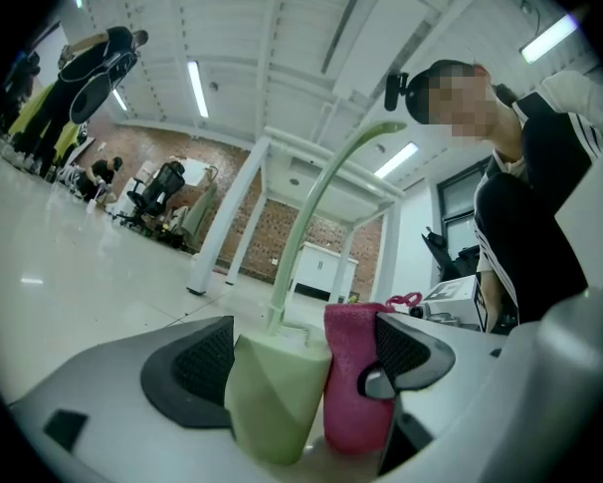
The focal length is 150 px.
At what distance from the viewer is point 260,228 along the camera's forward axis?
265.0 centimetres

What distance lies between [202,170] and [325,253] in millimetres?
2500

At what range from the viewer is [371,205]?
2.366ft

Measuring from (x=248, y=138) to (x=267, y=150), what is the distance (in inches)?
126.01

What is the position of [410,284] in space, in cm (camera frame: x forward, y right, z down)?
(211.7, 181.3, 72.0)

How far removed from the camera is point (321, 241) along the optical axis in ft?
9.504

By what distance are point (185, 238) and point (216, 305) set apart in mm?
2390

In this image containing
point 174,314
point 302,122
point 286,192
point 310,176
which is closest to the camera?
point 174,314

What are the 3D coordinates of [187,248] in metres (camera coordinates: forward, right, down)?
(2.234, -1.954, 0.120)

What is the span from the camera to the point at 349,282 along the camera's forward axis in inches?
95.19

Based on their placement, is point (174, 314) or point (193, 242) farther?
point (193, 242)

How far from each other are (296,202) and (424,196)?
107.27 inches

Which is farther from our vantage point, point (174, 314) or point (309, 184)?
point (309, 184)

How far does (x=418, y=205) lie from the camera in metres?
2.424

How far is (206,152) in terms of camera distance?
2662mm

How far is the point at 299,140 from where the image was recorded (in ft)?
1.988

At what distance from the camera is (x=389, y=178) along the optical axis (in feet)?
9.808
